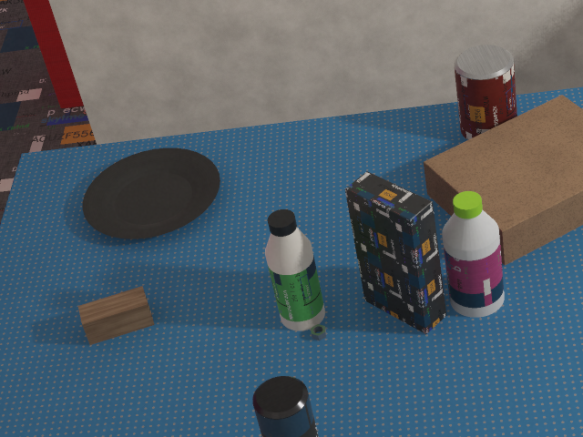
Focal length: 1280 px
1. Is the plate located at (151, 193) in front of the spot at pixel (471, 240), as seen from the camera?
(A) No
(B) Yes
A
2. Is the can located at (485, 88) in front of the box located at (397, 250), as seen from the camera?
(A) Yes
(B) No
B
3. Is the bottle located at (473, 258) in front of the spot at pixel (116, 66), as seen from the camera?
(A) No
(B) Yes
B
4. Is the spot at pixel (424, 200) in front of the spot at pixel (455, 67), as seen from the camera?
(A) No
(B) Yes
B
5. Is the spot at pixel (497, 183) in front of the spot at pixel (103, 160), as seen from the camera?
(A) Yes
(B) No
A
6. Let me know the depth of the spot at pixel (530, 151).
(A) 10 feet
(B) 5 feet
B
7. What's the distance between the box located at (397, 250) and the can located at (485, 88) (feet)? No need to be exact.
1 foot
